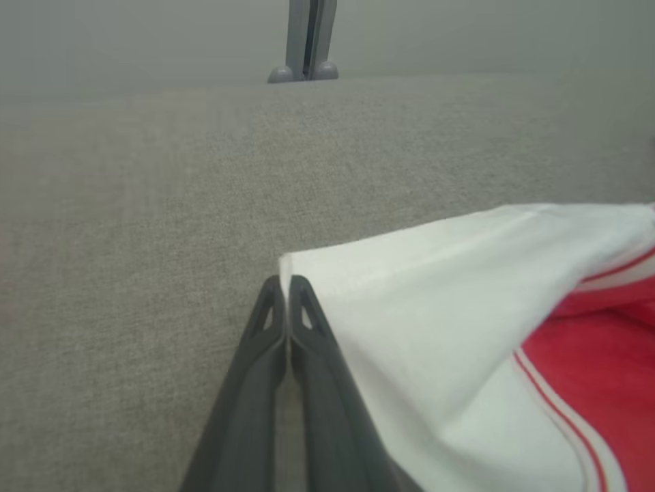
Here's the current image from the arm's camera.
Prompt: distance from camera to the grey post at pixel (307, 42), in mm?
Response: ~527 mm

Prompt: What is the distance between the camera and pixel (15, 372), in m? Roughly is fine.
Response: ~0.11 m

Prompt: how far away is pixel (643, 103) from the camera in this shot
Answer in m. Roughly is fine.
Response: ~0.33 m

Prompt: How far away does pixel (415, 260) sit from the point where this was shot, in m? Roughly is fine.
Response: ~0.15 m

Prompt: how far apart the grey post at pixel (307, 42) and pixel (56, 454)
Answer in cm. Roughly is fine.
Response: ~58 cm

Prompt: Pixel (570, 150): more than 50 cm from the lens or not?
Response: No

